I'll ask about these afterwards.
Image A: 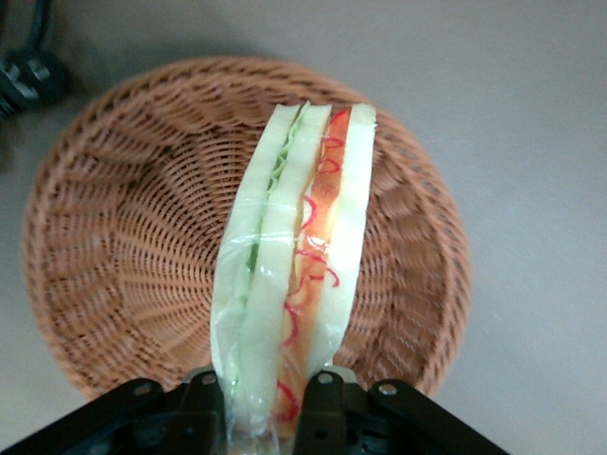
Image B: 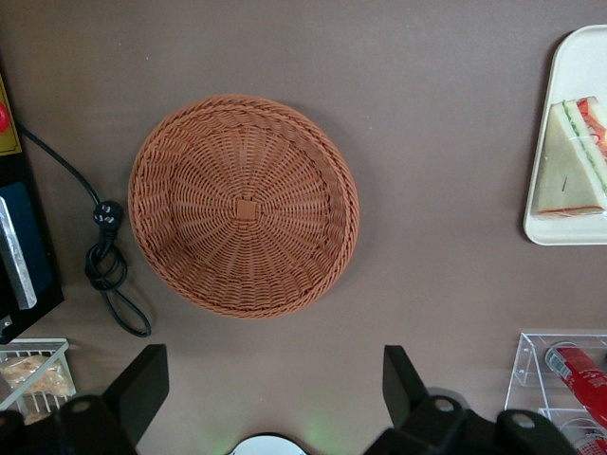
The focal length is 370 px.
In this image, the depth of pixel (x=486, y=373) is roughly 59.2 centimetres.
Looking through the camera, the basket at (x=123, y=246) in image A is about 28.2 centimetres away.
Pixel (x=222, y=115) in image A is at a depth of 23.7 centimetres.
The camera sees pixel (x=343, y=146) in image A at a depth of 15.4 centimetres.
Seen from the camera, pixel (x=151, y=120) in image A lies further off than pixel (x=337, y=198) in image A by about 8.8 centimetres.
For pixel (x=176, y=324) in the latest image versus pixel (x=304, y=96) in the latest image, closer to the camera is pixel (x=304, y=96) in the latest image.
